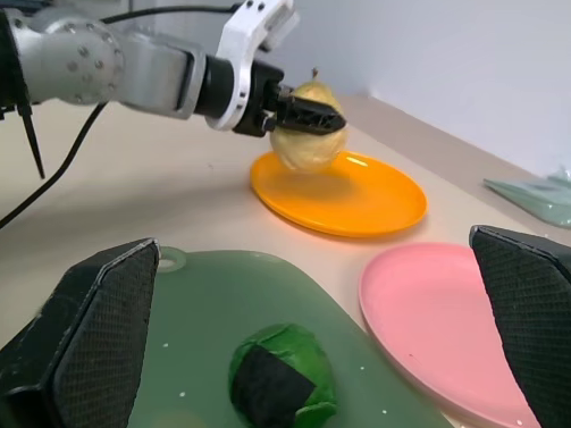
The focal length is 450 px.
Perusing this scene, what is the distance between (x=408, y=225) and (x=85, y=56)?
1.057 feet

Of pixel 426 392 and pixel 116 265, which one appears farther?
pixel 426 392

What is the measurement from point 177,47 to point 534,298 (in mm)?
308

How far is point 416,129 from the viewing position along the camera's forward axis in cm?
78.6

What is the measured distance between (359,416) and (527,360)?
0.655 feet

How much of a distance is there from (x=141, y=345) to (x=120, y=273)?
0.057 ft

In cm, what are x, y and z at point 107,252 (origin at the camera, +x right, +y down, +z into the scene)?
(-3.3, 0.7, 8.2)

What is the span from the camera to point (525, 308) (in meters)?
0.081

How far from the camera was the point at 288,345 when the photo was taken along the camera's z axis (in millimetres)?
224

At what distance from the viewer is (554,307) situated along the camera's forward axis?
7.3cm

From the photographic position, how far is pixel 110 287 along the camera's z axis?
0.072m

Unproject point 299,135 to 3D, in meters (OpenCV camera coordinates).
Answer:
(0.013, -0.075, 0.432)

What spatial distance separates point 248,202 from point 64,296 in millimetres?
401

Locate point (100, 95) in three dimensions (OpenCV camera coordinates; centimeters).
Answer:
(-12.7, -8.1, 30.3)

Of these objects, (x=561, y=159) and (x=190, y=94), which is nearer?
(x=190, y=94)

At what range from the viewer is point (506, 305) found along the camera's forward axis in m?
0.087

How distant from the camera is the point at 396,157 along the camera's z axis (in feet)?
2.152

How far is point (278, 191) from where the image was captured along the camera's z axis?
19.20 inches

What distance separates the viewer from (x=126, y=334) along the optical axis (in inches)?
3.04

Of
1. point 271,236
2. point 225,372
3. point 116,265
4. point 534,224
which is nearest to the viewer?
point 116,265

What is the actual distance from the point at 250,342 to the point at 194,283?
11.9cm

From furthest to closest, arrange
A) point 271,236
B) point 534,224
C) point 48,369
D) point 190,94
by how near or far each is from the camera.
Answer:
point 534,224
point 271,236
point 190,94
point 48,369

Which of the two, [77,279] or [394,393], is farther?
[394,393]
